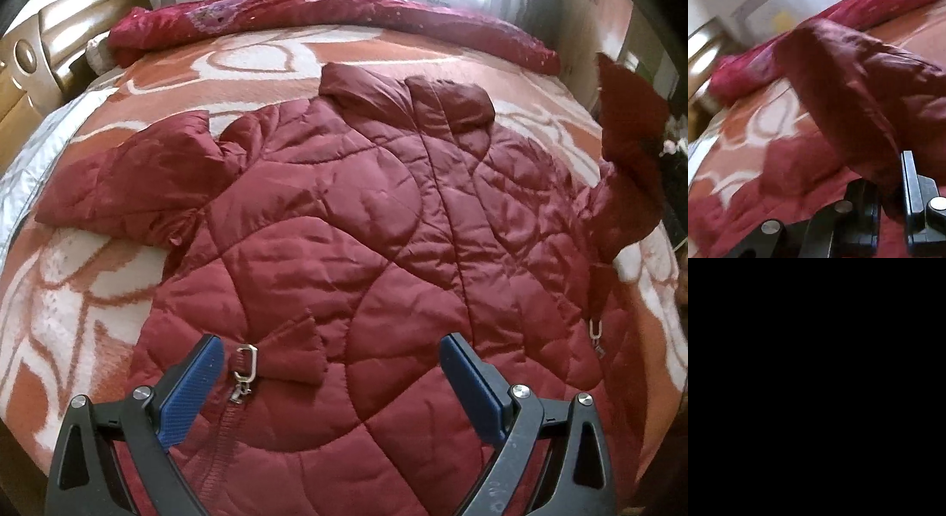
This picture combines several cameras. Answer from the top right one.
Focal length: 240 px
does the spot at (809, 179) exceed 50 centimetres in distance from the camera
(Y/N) N
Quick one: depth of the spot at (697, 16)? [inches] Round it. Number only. 64
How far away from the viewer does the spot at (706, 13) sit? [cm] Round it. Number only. 169
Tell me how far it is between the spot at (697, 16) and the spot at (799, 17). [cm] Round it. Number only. 89
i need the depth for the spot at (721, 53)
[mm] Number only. 1714
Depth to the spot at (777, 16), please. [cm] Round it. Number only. 161
